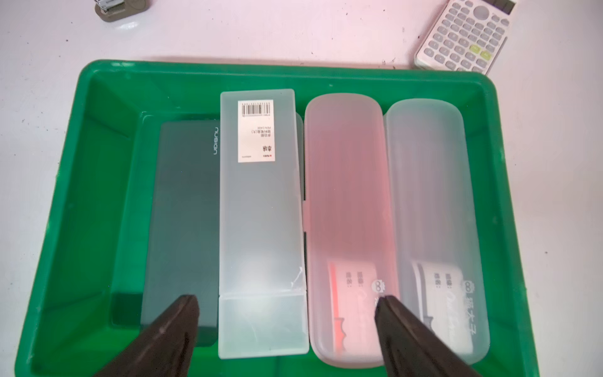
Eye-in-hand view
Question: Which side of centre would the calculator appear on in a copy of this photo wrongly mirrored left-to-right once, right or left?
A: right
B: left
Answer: B

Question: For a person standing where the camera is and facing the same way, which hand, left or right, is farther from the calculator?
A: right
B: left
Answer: B

